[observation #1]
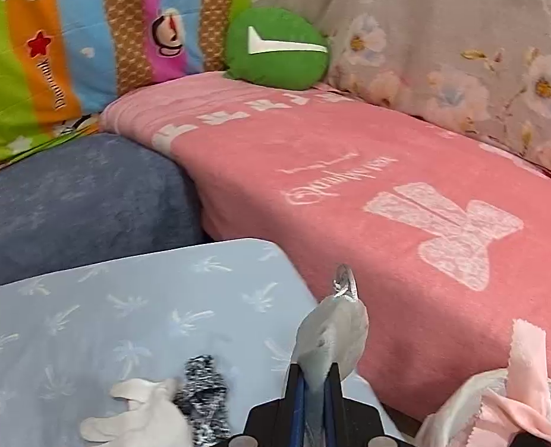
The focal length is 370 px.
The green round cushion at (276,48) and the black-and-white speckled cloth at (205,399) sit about 109.1 cm from each other.
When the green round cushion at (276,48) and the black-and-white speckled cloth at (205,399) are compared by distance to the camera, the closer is the black-and-white speckled cloth.
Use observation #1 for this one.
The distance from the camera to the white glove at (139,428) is 26.5 cm.
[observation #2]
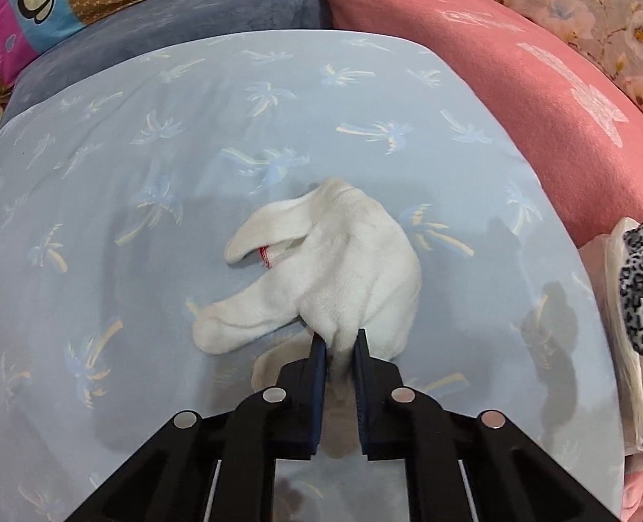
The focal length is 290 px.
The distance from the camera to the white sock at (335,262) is 11.9 cm.
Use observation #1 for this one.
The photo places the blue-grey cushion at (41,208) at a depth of 61.4 cm.
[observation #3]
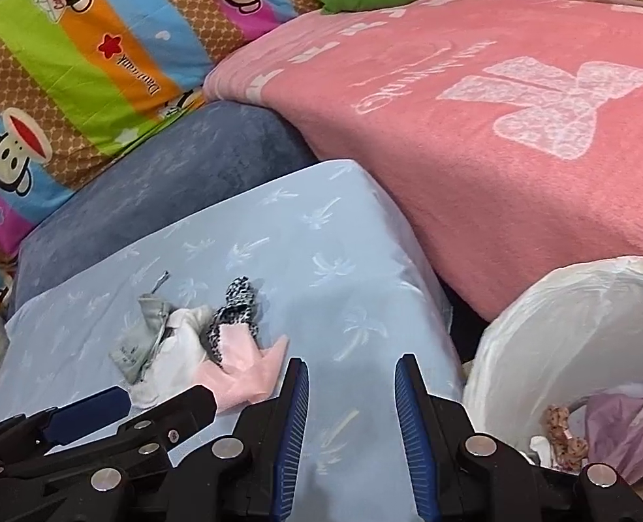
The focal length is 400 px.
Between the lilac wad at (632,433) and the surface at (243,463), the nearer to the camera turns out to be the surface at (243,463).
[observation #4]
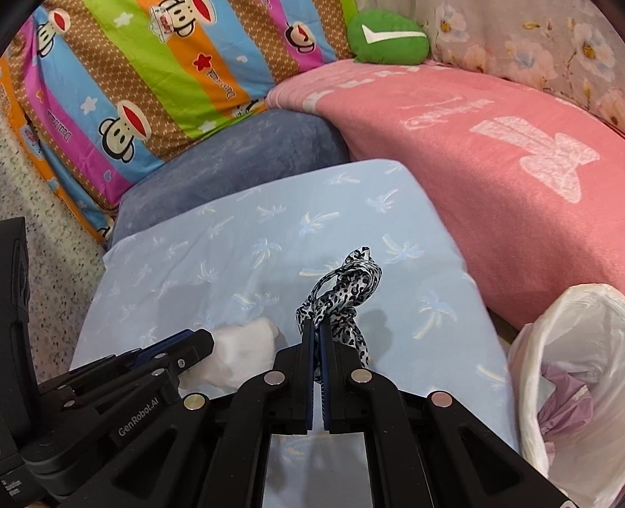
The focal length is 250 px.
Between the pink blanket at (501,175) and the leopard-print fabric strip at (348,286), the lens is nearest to the leopard-print fabric strip.
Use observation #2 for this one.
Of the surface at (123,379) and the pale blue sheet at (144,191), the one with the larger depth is the pale blue sheet at (144,191).
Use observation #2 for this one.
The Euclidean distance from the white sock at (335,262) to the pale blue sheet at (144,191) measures 13.3 cm.
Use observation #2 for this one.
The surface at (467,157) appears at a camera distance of 19.7 cm.
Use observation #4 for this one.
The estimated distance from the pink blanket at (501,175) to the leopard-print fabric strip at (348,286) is 28.3 cm.
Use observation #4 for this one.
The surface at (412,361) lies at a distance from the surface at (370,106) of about 49.9 cm.
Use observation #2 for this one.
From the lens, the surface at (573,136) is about 22.9 cm away.
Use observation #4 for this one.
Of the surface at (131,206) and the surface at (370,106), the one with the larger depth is the surface at (131,206).
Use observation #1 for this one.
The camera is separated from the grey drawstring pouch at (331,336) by 12.7 cm.
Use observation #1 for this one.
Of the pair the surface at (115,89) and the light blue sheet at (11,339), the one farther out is the surface at (115,89).
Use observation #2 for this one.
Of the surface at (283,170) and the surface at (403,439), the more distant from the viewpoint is the surface at (283,170).
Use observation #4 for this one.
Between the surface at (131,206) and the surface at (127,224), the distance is 11.4 cm.
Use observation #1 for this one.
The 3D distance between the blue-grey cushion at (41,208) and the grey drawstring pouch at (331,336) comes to 68.9 cm.
